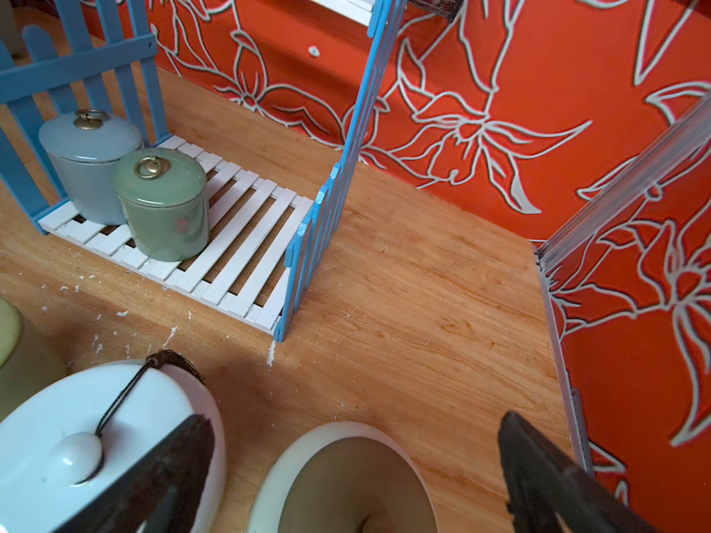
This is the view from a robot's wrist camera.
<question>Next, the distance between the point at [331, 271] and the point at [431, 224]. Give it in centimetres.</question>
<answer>23.1 cm</answer>
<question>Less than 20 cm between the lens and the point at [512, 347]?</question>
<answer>No</answer>
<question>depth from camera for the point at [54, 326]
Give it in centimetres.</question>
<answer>28.1 cm</answer>
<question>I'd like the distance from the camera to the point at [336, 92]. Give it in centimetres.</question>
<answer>56.1 cm</answer>
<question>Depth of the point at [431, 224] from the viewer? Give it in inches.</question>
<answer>21.6 in</answer>
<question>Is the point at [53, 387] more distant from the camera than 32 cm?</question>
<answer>No</answer>
